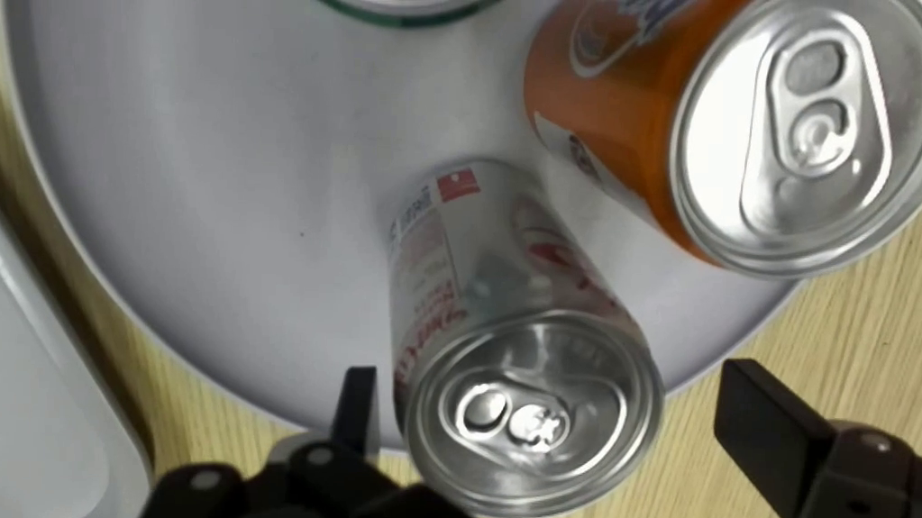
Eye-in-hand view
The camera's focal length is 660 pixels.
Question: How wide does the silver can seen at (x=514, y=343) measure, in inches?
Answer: about 2.1 in

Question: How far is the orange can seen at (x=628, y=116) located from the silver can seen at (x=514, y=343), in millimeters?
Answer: about 49 mm

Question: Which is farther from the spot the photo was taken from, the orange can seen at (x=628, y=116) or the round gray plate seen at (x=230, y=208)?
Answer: the round gray plate

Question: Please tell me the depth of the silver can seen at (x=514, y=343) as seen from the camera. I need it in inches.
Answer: about 5.0 in

